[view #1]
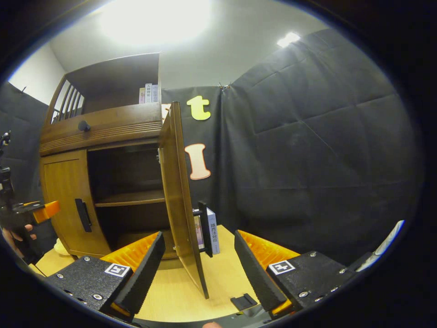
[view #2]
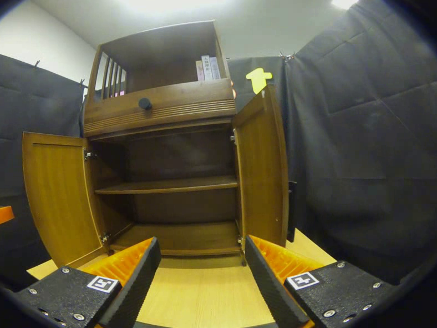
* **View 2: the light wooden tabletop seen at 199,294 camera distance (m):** 0.408
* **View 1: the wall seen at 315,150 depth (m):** 0.542
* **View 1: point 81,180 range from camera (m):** 0.328
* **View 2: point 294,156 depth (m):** 1.148
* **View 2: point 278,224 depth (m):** 0.281
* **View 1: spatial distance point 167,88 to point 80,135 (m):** 1.141
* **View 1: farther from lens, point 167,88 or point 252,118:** point 167,88
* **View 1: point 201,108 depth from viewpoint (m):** 1.233
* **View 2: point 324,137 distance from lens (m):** 0.815
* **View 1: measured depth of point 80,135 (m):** 0.332
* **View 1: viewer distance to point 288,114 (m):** 0.655
